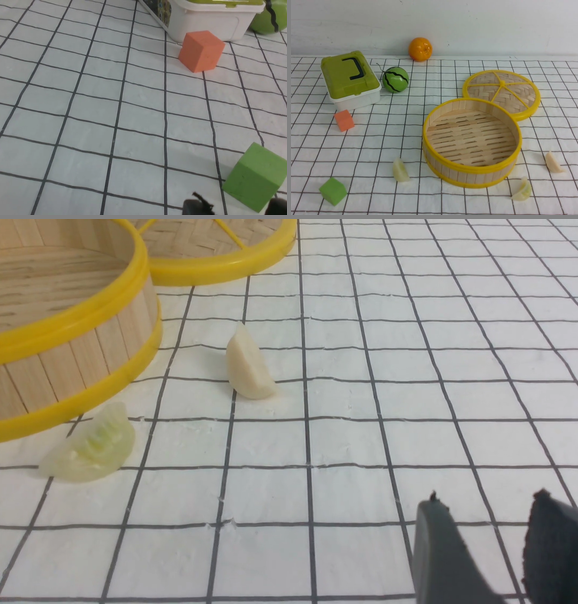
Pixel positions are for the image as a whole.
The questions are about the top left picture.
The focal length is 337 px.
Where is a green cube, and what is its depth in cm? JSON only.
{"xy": [258, 175], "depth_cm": 26.2}
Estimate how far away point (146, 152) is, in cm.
30.9
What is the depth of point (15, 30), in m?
0.432
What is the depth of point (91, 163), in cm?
28.9
